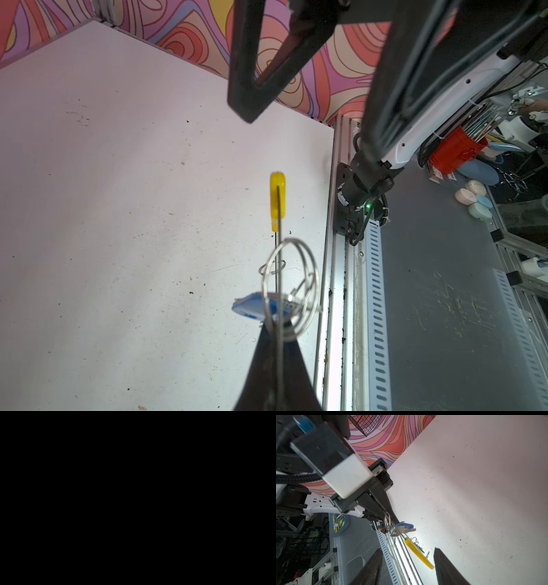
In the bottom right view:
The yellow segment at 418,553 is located 2.9 centimetres from the end effector's fingertips.
